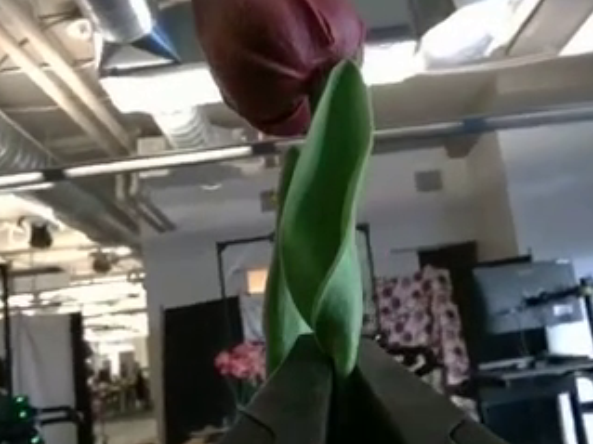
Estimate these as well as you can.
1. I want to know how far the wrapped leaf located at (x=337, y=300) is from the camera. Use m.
around 0.10 m
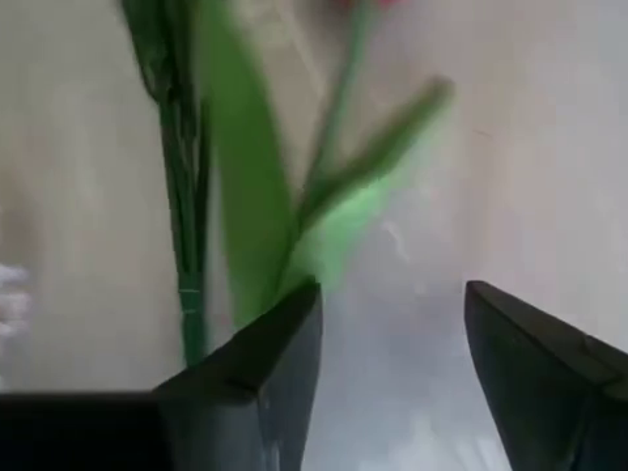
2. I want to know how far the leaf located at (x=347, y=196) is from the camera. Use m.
around 0.12 m
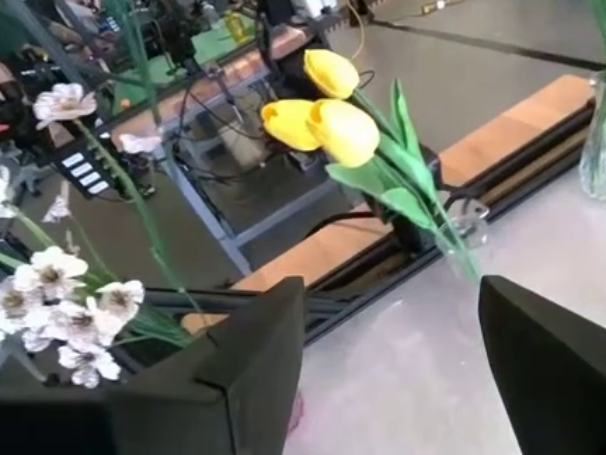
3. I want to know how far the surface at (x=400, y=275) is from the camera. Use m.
around 0.55 m
